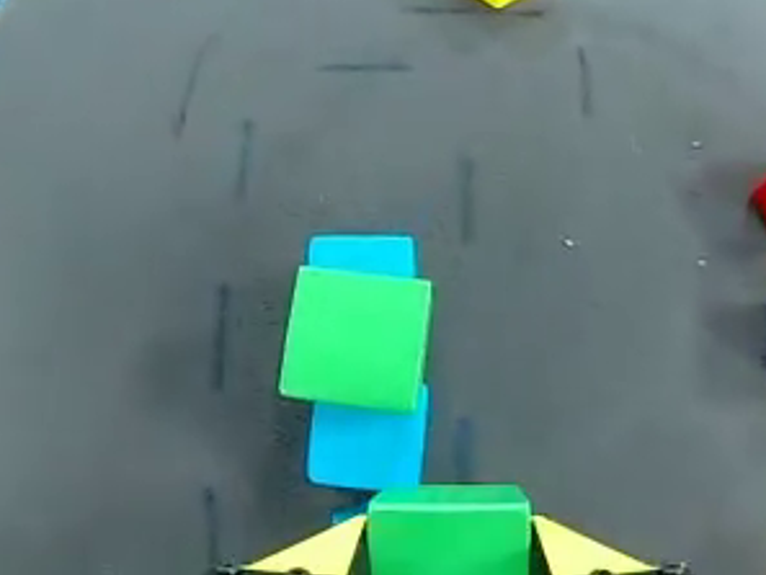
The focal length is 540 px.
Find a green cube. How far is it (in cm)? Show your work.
Position in the image: (357, 333)
Endpoints: (286, 329), (424, 348)
Size in pixels = sqrt((424 - 286)^2 + (348 - 329)^2) = 139 px
Real size ≈ 3.1 cm
Distance from the camera = focal length * real size / size in pixels = 540 * 3.1 / 139 = 12.0 cm
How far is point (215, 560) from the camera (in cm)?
15.9
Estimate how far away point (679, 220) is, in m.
0.187
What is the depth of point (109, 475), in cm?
16.3
